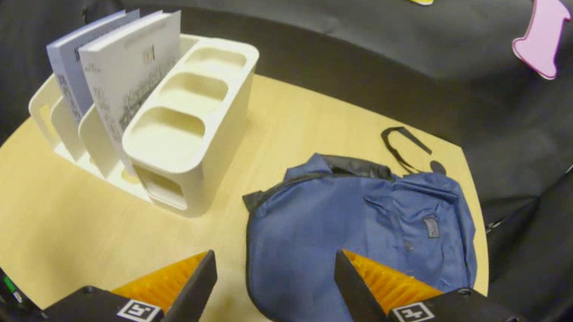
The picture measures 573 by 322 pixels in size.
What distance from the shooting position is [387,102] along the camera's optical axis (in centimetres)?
59.2

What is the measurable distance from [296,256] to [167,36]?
393 millimetres

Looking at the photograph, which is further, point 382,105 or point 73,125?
point 382,105

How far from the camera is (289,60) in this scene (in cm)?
57.5

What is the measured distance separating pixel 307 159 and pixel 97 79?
392mm

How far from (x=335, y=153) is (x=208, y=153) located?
0.308 meters

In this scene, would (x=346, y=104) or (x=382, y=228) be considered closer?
(x=382, y=228)

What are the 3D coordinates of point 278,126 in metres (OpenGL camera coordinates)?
(-0.017, 0.087, -0.526)

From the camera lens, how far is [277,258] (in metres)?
0.306

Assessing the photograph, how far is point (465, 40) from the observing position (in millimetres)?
362

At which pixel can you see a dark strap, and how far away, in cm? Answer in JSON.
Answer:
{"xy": [388, 144], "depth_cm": 54.9}

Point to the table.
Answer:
[54, 227]

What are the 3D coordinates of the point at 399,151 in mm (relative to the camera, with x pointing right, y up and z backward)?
(279, 24, -550)

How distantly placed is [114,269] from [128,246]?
0.053 metres

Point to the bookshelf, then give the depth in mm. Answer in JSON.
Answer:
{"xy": [189, 122], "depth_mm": 266}

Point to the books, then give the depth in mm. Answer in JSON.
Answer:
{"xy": [129, 73], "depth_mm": 220}

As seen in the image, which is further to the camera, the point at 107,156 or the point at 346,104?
the point at 346,104

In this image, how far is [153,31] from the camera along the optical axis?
22.2 centimetres

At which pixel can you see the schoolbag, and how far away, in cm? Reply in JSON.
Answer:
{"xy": [352, 234], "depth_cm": 33.7}

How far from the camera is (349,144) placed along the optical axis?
20.89 inches

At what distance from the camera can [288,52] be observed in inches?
21.81

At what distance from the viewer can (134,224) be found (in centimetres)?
31.7
